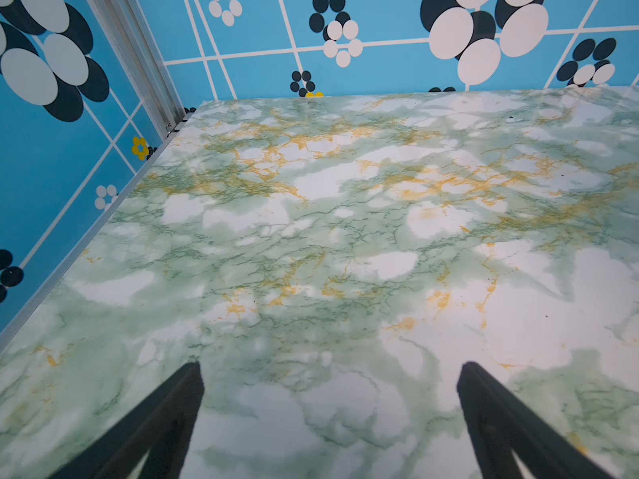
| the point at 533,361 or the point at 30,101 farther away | point at 30,101 |
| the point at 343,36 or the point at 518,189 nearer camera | point at 518,189 |
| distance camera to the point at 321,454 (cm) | 15 |
